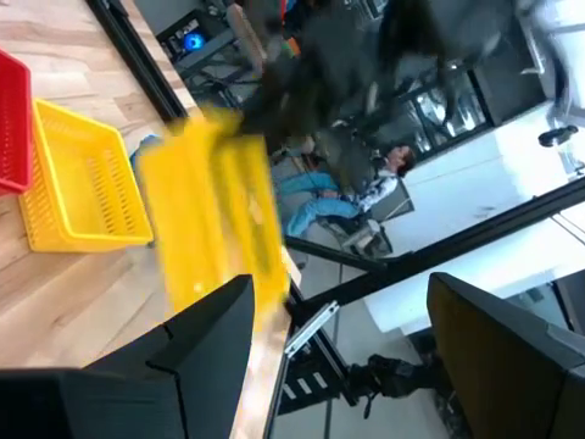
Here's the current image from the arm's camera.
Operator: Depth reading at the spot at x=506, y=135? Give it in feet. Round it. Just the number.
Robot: 14
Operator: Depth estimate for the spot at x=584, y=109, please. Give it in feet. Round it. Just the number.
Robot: 13
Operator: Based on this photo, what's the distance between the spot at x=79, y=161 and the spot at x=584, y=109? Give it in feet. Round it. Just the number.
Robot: 16
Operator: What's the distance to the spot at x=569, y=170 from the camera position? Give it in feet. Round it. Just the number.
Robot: 14
